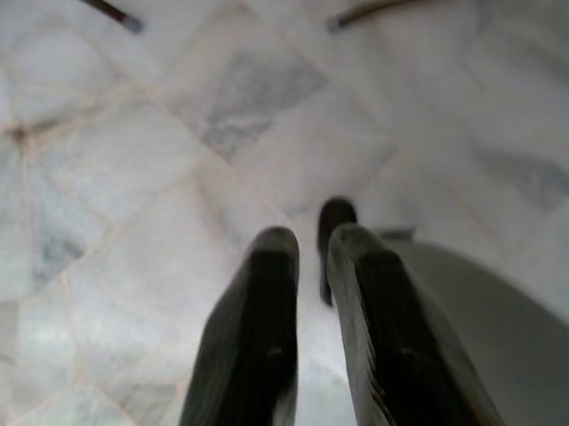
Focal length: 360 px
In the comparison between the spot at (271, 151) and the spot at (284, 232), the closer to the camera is the spot at (284, 232).
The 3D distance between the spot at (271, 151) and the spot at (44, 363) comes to 57.9 centimeters.
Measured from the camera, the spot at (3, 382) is 66.8 centimeters away.
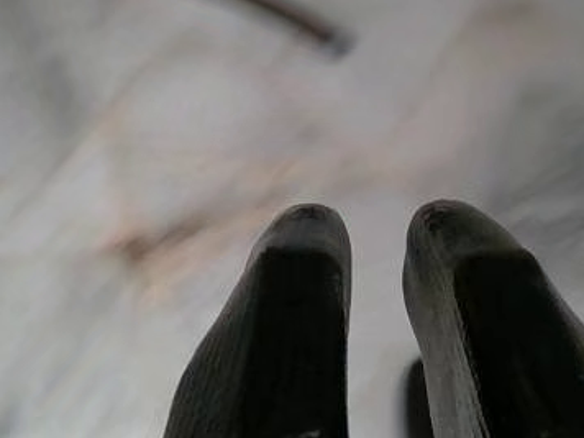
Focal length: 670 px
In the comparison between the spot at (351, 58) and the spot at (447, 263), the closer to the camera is the spot at (447, 263).
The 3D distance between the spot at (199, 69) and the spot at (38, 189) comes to 22.2 centimeters.
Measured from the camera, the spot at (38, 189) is 75.5 centimeters away.
